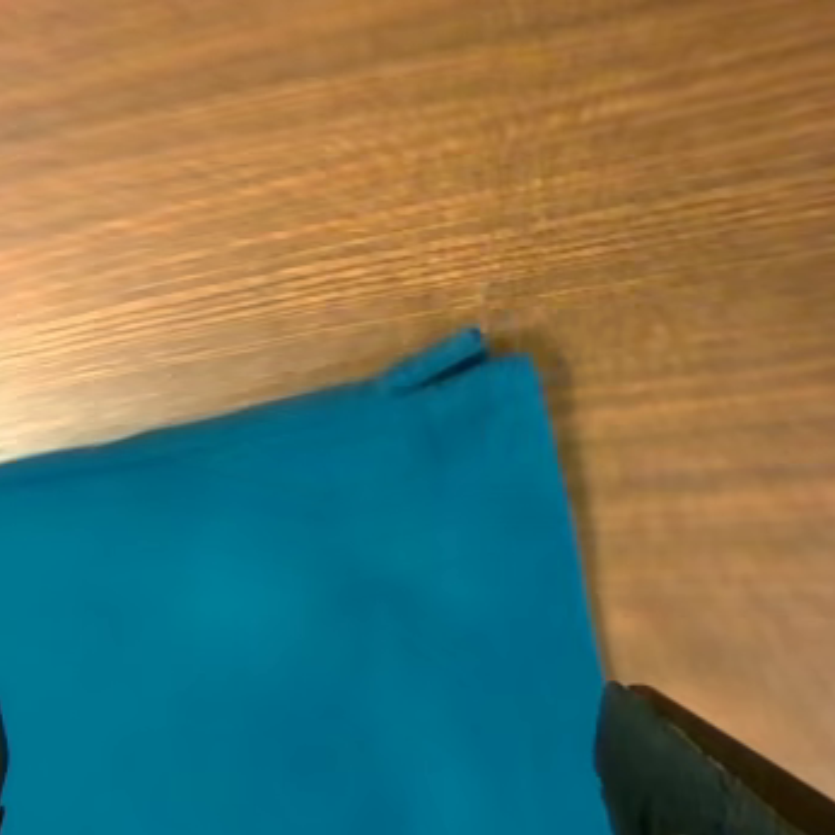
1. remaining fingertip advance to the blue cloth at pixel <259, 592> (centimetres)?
10.7 centimetres.
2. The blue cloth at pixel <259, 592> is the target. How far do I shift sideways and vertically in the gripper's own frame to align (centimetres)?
Left by 1.7 centimetres and down by 5.9 centimetres.
